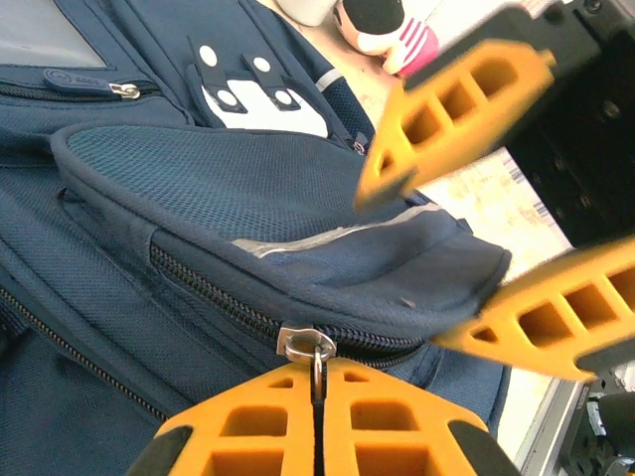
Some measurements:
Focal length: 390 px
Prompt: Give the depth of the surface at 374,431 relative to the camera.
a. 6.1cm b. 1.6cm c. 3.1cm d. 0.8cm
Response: a. 6.1cm

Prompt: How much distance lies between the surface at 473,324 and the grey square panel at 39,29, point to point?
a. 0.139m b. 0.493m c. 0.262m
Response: c. 0.262m

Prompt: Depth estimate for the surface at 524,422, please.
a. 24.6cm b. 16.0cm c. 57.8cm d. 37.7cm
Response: d. 37.7cm

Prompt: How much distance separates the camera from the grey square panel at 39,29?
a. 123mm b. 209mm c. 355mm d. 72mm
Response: b. 209mm

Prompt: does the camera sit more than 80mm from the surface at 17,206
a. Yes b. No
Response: a. Yes

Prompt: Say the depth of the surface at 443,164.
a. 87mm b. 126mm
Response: b. 126mm

